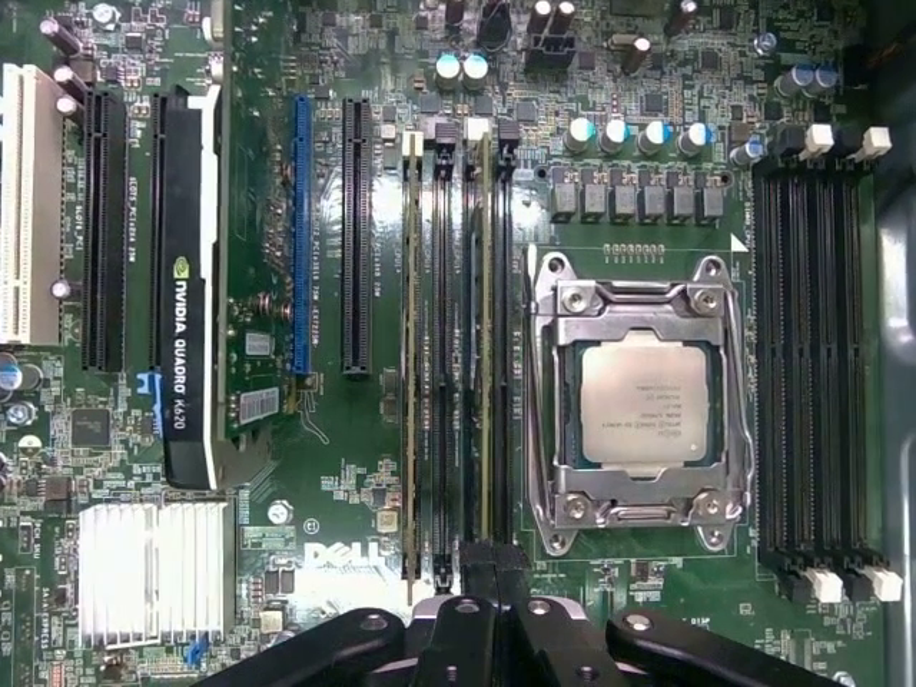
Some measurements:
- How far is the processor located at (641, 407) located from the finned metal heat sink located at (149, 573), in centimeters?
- ~16.5 centimeters
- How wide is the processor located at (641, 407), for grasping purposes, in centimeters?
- ~4.4 centimeters
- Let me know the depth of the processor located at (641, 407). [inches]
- ~7.4 inches
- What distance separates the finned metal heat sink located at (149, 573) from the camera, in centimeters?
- ~17.3 centimeters
